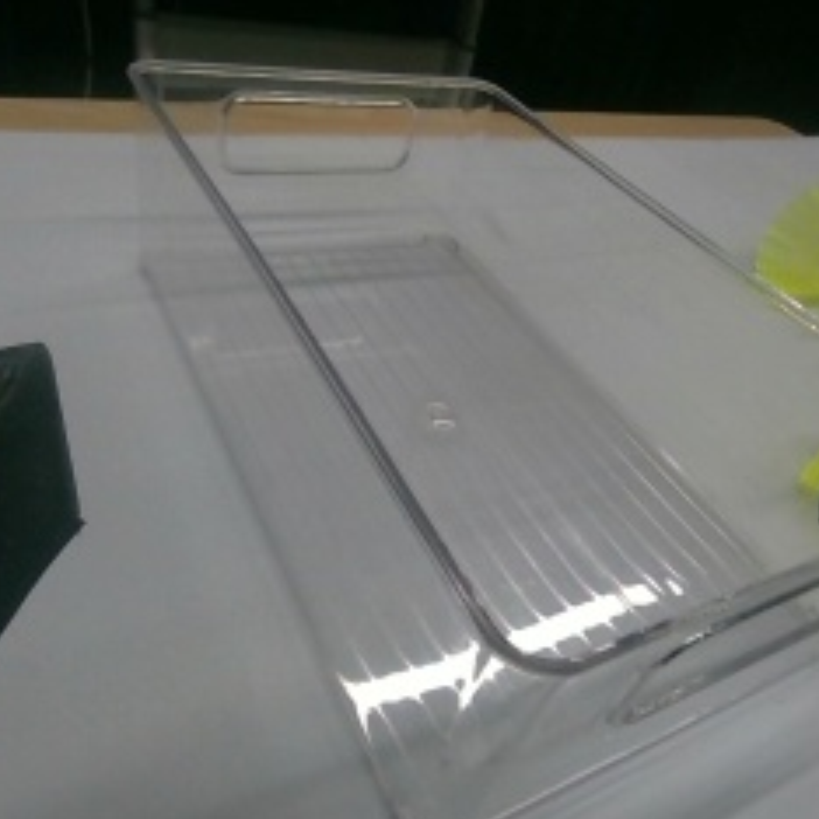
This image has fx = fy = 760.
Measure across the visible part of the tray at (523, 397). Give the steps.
True span ~ 17.0 cm
Opposite edges: (248, 482), (731, 259)
Span in pixels = sqrt((731 - 248)**2 + (482 - 259)**2) = 532 px
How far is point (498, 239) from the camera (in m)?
0.35
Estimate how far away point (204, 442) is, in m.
0.24
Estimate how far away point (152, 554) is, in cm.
20.6
